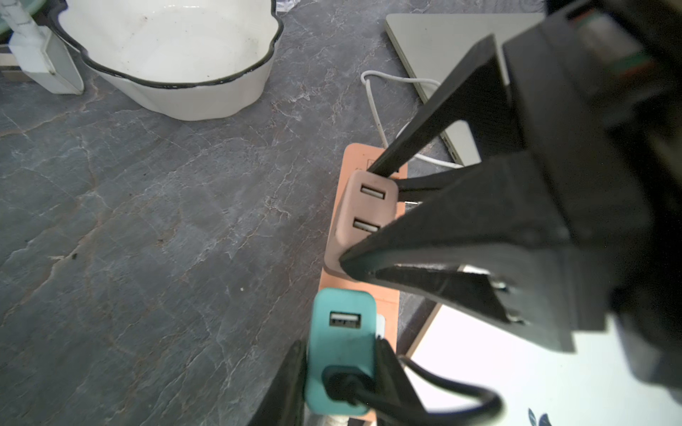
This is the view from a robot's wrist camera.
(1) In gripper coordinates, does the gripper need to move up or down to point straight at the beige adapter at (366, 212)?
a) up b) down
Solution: a
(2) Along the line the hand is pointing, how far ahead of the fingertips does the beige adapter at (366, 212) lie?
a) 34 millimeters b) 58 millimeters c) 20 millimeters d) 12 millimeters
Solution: a
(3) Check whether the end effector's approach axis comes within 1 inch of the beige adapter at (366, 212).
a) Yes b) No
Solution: b
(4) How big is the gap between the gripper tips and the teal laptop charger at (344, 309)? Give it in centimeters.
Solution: 1.6 centimeters
